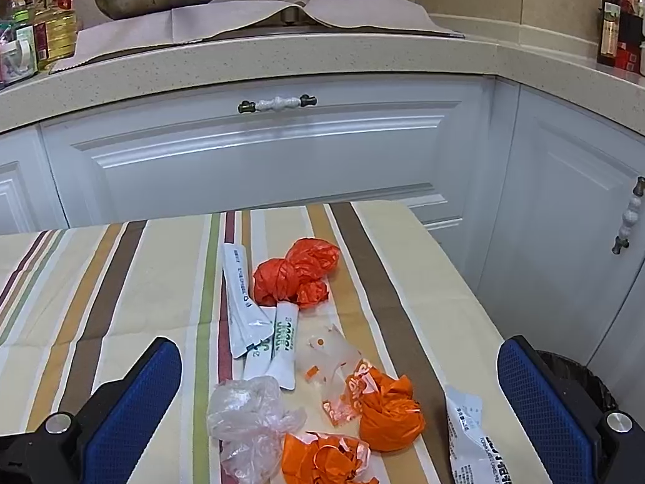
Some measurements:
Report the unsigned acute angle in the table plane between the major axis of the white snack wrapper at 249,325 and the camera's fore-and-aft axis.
about 11 deg
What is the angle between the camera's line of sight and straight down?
about 56 deg
